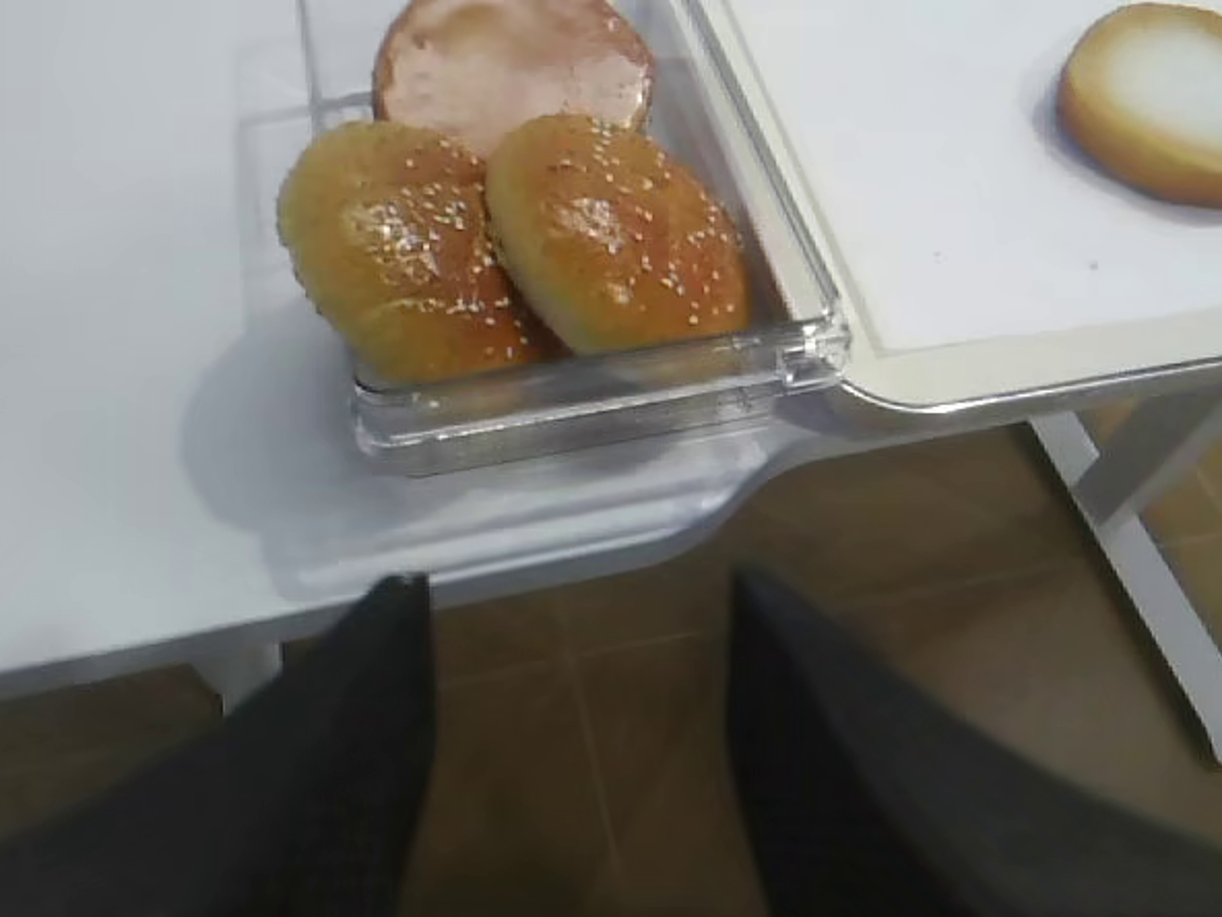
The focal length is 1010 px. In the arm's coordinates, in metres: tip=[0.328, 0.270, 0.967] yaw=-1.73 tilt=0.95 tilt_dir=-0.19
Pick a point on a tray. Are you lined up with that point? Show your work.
Tray: pixel (531, 412)
Spot straight below the gripper: (541, 891)
Gap right in the picture ≈ -0.005 m
Gap up in the picture ≈ 0.107 m
Picture right, in the arm's axes = (cos(yaw), sin(yaw)) = (cos(-1.73), sin(-1.73)) = (-0.159, -0.987)
Picture up, in the arm's axes = (-sin(yaw), cos(yaw)) = (0.987, -0.159)
Move = gap right × picture right + gap up × picture up = -0.005 × (-0.159, -0.987) + 0.107 × (0.987, -0.159) = (0.106, -0.012) m
Target = tip + move = (0.328, 0.270) + (0.106, -0.012) = (0.434, 0.258) m
Length of the move = √(0.106² + (-0.012)²) = 0.107 m
Lined up (within 0.02 m)? 0.107 ≥ 0.02, so no
